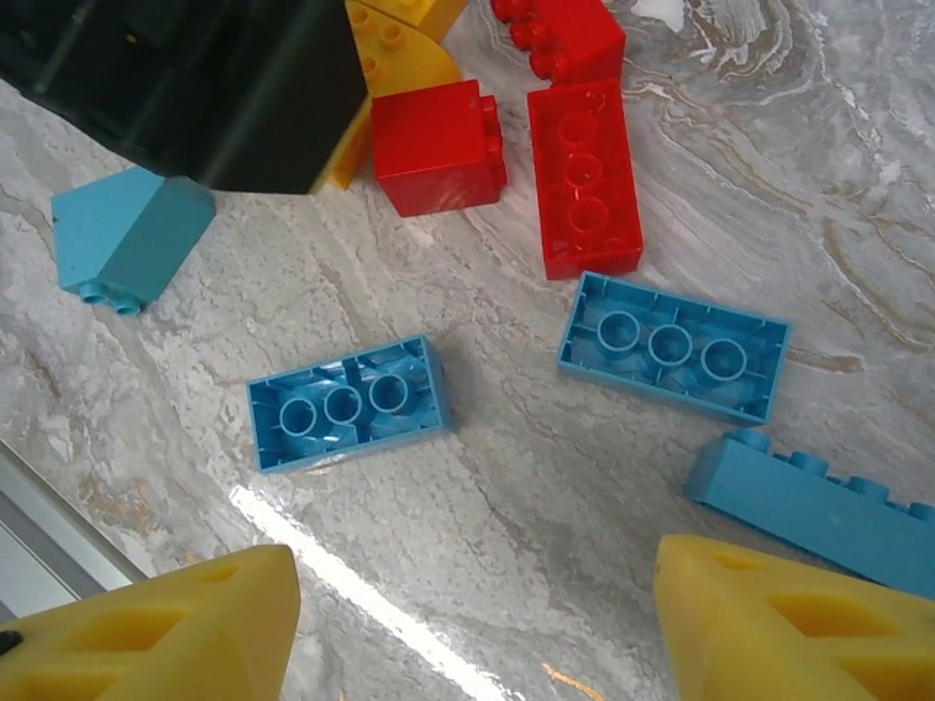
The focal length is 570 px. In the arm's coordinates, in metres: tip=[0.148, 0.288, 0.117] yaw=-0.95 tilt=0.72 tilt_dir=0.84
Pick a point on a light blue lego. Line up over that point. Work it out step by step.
Light blue lego: at (712, 358)
Where the gripper would land: (532, 532)
Offset right in the image ≈ 0.059 m
Offset up in the image ≈ 0.051 m
Image right, in the arm's axes = (cos(yaw), sin(yaw)) = (cos(-0.95), sin(-0.95)) = (0.582, -0.813)
Image up, in the arm's axes = (-sin(yaw), cos(yaw)) = (0.813, 0.582)
Move = offset right * image right + offset up * image up = 0.059 * (0.582, -0.813) + 0.051 * (0.813, 0.582) = (0.076, -0.018) m
Goal = tip + move = (0.148, 0.288) + (0.076, -0.018) = (0.224, 0.270) m
Distance to move = sqrt(0.076^2 + (-0.018)^2) = 0.078 m
Lined up before moving (within 0.02 m)? 0.078 >= 0.02, so no
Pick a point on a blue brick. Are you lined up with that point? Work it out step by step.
Blue brick: at (845, 522)
Where the gripper would land: (532, 532)
Offset right in the image ≈ 0.085 m
Offset up in the image ≈ 0.003 m
Image right, in the arm's axes = (cos(yaw), sin(yaw)) = (cos(-0.95), sin(-0.95)) = (0.582, -0.813)
Image up, in the arm's axes = (-sin(yaw), cos(yaw)) = (0.813, 0.582)
Move = offset right * image right + offset up * image up = 0.085 * (0.582, -0.813) + 0.003 * (0.813, 0.582) = (0.052, -0.067) m
Goal = tip + move = (0.148, 0.288) + (0.052, -0.067) = (0.200, 0.221) m
Distance to move = sqrt(0.052^2 + (-0.067)^2) = 0.085 m
Lined up (within 0.02 m)? 0.085 >= 0.02, so no
